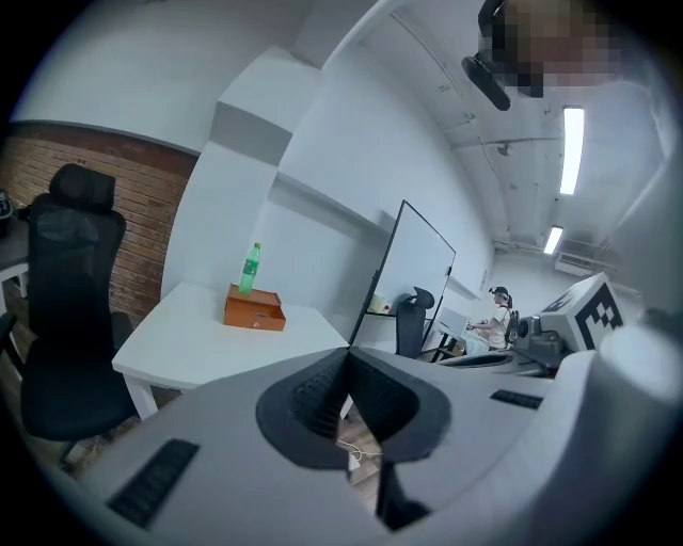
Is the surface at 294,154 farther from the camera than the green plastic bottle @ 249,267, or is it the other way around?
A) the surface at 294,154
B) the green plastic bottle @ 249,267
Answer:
A)
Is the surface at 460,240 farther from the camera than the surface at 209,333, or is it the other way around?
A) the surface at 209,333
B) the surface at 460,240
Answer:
B)
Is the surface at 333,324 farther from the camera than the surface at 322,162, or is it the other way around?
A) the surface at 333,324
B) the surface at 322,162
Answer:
A)
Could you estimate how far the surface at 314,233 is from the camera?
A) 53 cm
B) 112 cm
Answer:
B)
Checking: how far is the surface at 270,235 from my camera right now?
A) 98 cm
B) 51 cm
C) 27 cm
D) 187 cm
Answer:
A)
